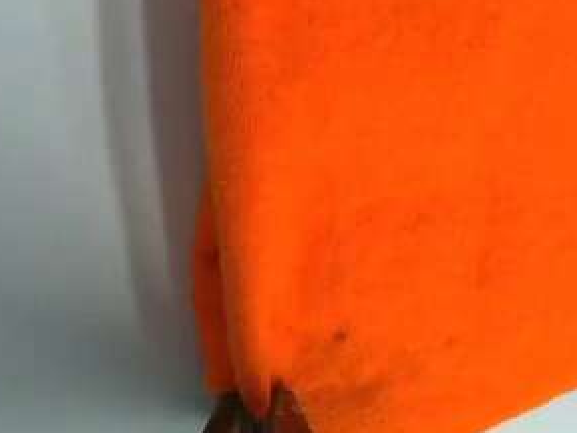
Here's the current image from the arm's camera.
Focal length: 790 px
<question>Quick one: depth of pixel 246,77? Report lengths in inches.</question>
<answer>Roughly 5.1 inches.</answer>
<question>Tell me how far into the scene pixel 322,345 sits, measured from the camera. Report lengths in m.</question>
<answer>Roughly 0.155 meters.</answer>
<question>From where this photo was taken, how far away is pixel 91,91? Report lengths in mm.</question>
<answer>Roughly 119 millimeters.</answer>
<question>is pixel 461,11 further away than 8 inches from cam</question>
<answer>No.</answer>
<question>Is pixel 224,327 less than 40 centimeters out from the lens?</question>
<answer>Yes.</answer>
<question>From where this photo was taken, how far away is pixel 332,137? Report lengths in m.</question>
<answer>Roughly 0.143 meters.</answer>
